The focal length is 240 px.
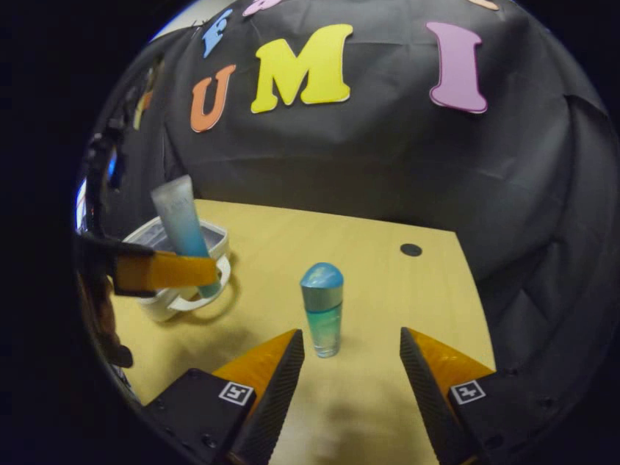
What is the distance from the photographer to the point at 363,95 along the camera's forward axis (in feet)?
1.87

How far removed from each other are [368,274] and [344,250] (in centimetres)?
11.2

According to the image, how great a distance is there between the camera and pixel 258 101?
68.4 cm

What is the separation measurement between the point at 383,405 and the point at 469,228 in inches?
25.15

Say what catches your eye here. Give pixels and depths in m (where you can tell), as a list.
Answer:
- bottle [322,310]
- open suitcase [161,305]: 0.335 m

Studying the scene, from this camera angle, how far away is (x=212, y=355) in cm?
31.5

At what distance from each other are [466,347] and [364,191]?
1.844 feet

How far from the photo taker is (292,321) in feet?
1.26

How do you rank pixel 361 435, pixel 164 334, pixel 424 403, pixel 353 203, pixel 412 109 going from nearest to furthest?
pixel 424 403
pixel 361 435
pixel 164 334
pixel 412 109
pixel 353 203

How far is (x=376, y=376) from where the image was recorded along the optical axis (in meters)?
0.27

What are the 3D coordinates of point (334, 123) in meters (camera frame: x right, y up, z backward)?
(0.060, 0.367, -0.643)

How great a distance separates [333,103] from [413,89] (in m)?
0.23

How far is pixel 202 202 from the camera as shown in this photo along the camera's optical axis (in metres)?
0.99

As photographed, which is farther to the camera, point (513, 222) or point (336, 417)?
point (513, 222)

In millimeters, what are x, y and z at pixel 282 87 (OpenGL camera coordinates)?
(-108, 522, -632)

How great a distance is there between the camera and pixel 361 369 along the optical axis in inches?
11.04

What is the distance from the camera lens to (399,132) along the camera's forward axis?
23.03 inches

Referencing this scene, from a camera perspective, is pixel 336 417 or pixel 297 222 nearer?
pixel 336 417
